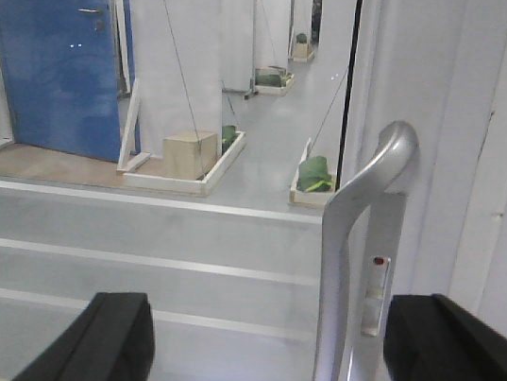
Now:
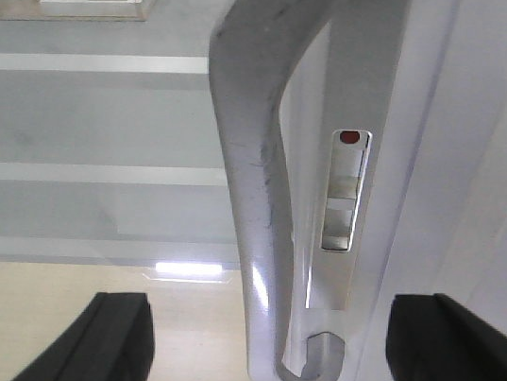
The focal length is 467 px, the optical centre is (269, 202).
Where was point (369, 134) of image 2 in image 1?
[389, 260]
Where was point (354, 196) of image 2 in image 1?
[381, 297]
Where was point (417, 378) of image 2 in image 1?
on the gripper
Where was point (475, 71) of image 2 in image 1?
[438, 232]
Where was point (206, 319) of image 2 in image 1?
out of view
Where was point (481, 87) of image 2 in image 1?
[442, 240]
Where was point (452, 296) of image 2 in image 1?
hidden
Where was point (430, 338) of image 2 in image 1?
on the gripper
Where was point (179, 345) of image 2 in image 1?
out of view
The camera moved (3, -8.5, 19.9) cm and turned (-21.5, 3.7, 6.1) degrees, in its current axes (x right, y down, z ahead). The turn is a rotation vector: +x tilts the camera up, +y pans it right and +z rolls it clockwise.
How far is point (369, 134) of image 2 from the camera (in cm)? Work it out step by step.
Same point in image 1: (389, 260)
Lens distortion: small
With the camera's turn undone = (389, 260) rotated by (21.5, -3.7, -6.1) degrees = (356, 71)
Parallax in y = 71 − 134 = -63 px
Pixels from centre = 71 − 202 = -131 px
Depth = (focal length × move down − pixels from centre × move ahead) / parallax = (467 × (-8.5) − (-131) × 19.9) / (-63) = (-3969.5 − (-2606.9)) / (-63) = -1362.6 / (-63) = 21.6 cm
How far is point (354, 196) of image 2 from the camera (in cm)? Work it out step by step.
Same point in image 1: (381, 297)
Lens distortion: small
With the camera's turn undone = (381, 297) rotated by (21.5, -3.7, -6.1) degrees = (349, 109)
Parallax in y = 109 − 196 = -87 px
Pixels from centre = 109 − 202 = -93 px
Depth = (focal length × move down − pixels from centre × move ahead) / parallax = (467 × (-8.5) − (-93) × 19.9) / (-87) = (-3969.5 − (-1850.7)) / (-87) = -2118.8 / (-87) = 24.4 cm
